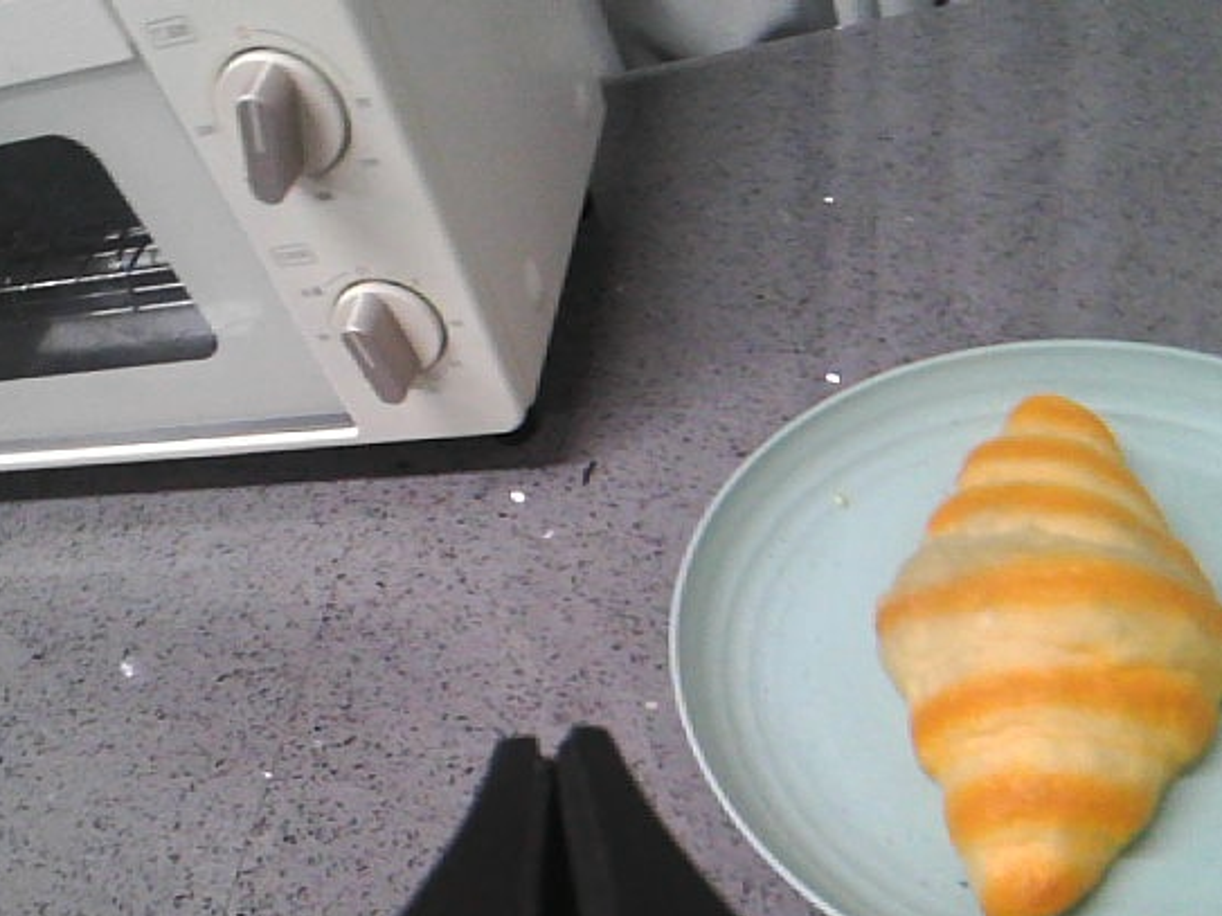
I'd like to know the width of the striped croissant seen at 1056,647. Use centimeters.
8.1 centimeters
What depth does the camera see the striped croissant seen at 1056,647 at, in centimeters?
25.4 centimeters
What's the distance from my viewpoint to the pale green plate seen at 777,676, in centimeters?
31.7 centimeters
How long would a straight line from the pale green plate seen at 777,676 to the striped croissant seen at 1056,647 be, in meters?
0.083 meters
